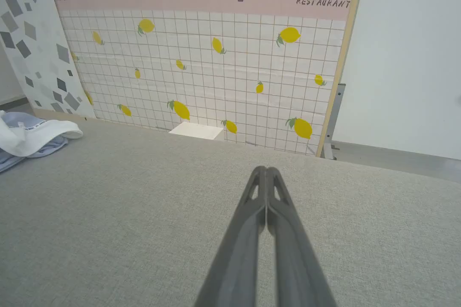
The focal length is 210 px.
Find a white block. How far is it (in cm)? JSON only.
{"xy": [188, 129], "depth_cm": 99.1}
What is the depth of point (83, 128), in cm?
50.1
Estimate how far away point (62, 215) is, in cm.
27.3
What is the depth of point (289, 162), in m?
0.421
